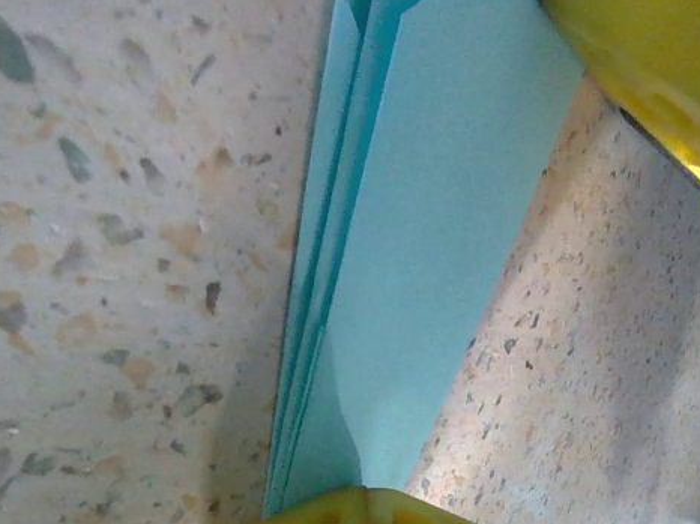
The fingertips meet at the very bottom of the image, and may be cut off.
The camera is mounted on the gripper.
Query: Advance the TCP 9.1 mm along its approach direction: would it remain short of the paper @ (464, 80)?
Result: Yes
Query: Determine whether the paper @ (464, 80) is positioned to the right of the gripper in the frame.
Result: Yes
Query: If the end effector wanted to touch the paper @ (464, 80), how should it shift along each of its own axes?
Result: 14 mm to the right, 64 mm up, 22 mm forward
